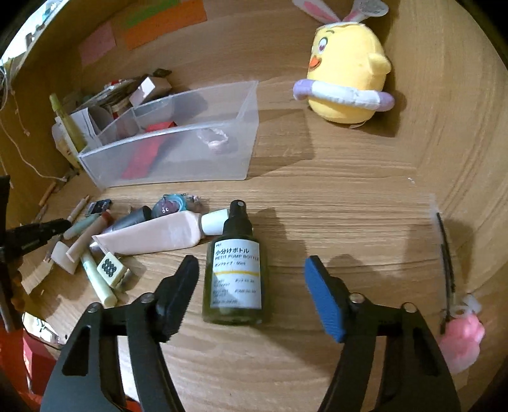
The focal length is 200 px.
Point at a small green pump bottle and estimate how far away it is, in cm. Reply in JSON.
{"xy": [237, 269], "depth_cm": 10.8}
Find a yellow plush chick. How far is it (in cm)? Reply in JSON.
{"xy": [350, 66], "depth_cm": 17.6}
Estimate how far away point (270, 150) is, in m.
0.247
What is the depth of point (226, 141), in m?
0.176
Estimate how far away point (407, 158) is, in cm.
20.4
